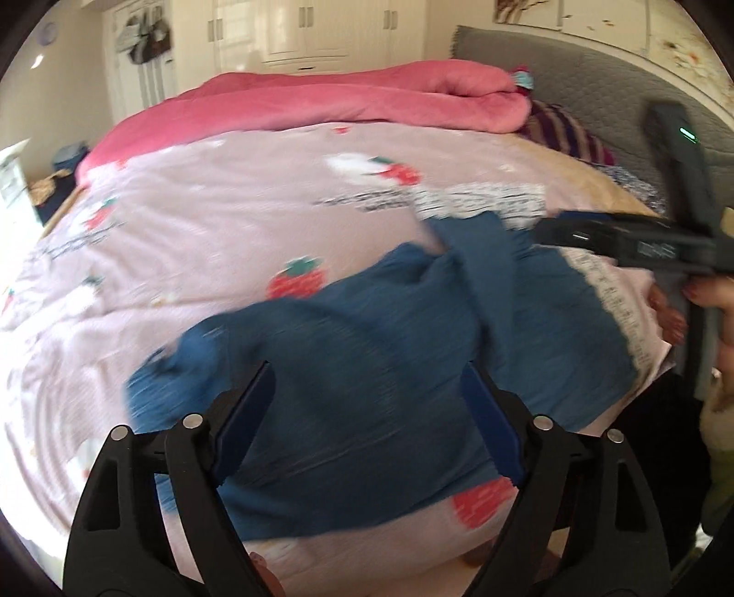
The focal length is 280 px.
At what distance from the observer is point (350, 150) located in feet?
1.577

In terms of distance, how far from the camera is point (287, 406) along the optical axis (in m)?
0.150

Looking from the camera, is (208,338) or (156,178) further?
(156,178)

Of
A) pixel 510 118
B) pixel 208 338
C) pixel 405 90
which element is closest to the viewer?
pixel 208 338

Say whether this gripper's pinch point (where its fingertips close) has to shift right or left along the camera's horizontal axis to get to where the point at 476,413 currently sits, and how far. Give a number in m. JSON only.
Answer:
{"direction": "right", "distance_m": 0.040}

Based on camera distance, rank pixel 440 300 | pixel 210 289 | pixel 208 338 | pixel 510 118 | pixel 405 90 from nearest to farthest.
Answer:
1. pixel 208 338
2. pixel 440 300
3. pixel 210 289
4. pixel 405 90
5. pixel 510 118

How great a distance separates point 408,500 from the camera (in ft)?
0.425

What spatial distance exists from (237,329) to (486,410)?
0.518 feet

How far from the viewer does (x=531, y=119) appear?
82.5 centimetres

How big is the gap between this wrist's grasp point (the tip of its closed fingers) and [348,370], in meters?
0.051

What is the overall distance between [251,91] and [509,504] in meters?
0.924

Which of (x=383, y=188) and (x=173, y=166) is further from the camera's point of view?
(x=173, y=166)

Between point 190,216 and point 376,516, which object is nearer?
point 376,516

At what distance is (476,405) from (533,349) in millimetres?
152

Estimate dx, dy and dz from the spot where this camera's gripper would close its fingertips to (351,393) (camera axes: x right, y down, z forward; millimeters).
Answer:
(-9, 27, 37)

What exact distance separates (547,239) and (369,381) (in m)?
0.149

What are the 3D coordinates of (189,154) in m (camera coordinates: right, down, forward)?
(-0.396, -0.312, 0.487)

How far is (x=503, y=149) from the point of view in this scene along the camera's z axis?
0.587 metres

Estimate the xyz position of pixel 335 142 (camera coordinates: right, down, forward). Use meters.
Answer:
(-0.062, -0.302, 0.508)

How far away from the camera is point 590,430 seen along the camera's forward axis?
162 mm

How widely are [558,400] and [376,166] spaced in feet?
1.375

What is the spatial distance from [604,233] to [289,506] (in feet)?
0.736

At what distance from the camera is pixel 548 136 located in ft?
2.560

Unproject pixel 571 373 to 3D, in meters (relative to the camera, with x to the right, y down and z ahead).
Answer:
(0.175, 0.068, 0.187)

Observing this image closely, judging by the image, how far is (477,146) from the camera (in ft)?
1.858

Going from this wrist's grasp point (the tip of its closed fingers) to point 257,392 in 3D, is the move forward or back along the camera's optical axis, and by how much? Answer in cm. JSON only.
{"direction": "back", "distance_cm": 4.1}

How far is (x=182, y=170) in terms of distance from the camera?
1.441 ft
